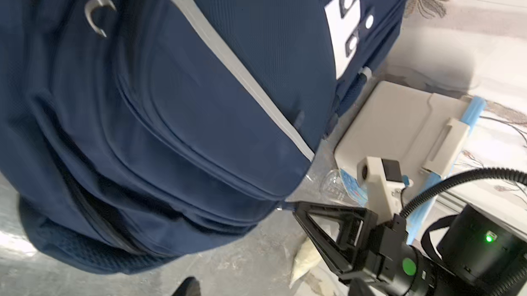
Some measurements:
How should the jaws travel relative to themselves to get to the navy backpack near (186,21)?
40 mm left, 72 mm up and 85 mm forward
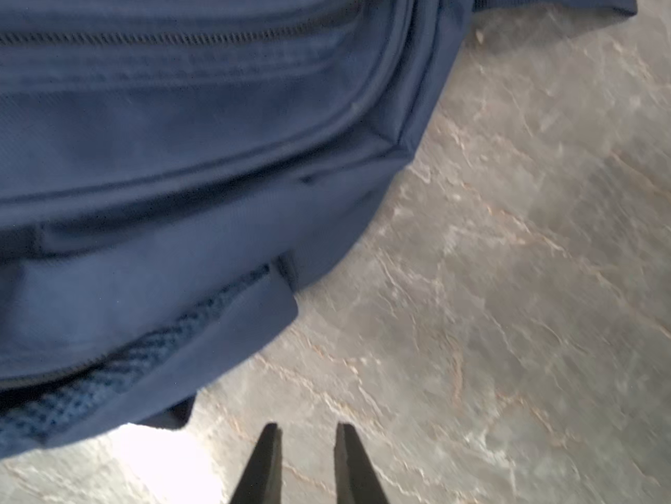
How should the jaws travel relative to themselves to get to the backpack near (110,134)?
48 mm left, 72 mm up and 27 mm forward
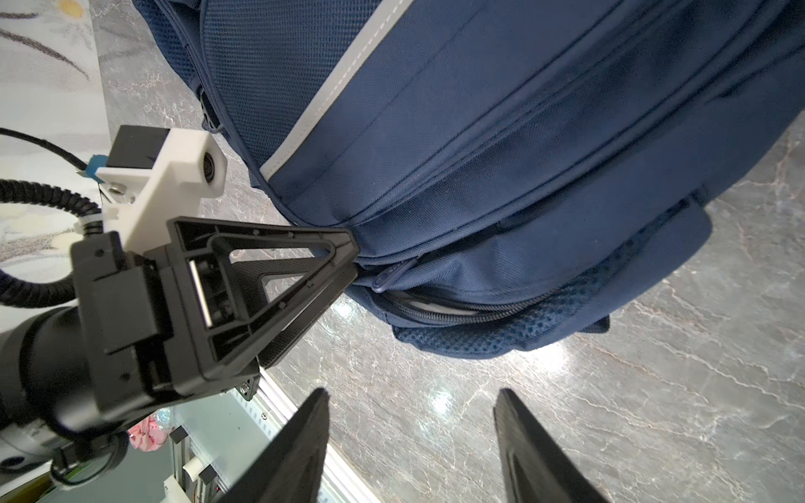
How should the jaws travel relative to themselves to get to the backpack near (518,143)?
43 mm right, 72 mm up and 52 mm forward
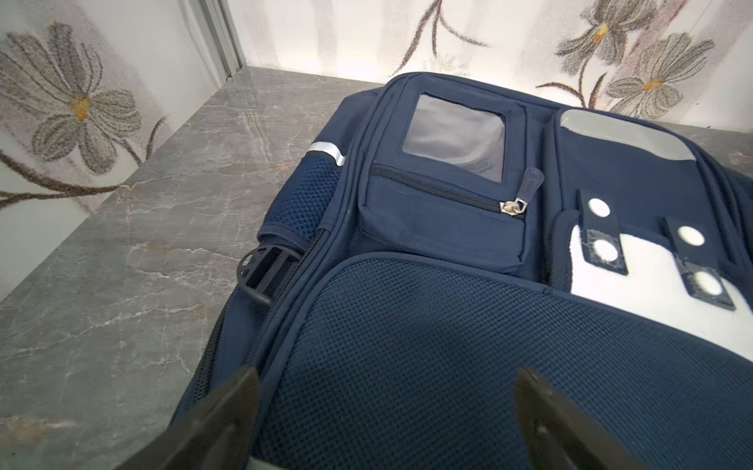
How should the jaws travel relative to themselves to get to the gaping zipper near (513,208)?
93 mm right, 20 mm up and 108 mm forward
